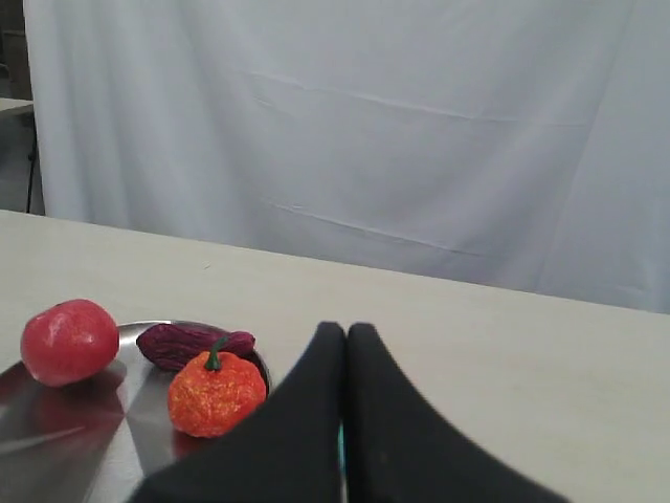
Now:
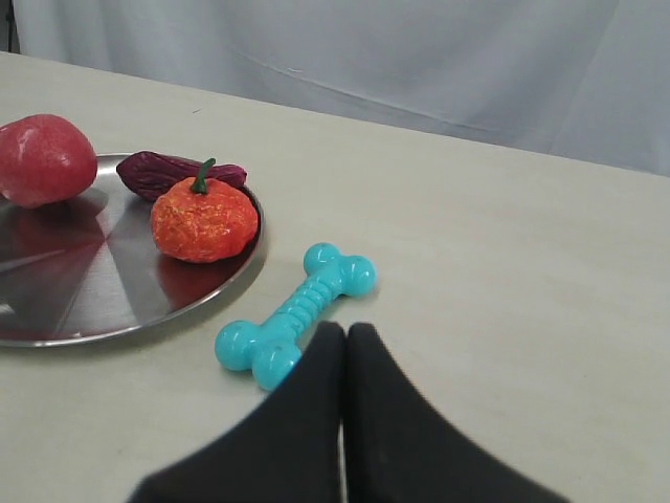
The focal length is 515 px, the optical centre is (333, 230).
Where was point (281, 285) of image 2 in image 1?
hidden
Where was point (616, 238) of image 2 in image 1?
[604, 384]
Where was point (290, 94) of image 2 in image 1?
[293, 228]
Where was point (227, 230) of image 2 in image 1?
[238, 406]
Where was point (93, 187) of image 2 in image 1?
[114, 360]
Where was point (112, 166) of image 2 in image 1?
[132, 336]
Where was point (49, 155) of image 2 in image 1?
[78, 340]
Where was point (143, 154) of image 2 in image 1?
[161, 326]
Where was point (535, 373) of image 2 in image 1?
out of view
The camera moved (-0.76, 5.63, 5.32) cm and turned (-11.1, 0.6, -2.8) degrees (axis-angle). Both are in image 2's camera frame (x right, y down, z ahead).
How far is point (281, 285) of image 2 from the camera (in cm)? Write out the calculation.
Same point in image 1: hidden, so can't triangulate
Estimated depth ≈ 40.6 cm
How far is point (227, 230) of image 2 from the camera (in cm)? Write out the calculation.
Same point in image 1: (238, 406)
Lens distortion: small
With the camera's turn undone = (238, 406) rotated by (11.1, -0.6, 2.8) degrees = (231, 296)
Shift in y = 296 - 230 = 66 px
Pixels from centre = 296 - 230 = 66 px
Depth = (focal length × move down - pixels from centre × move ahead) / shift = (515 × 5.63 - 66 × 5.32) / 66 = (2899.45 - 351.12) / 66 = 2548.33 / 66 = 38.6 cm
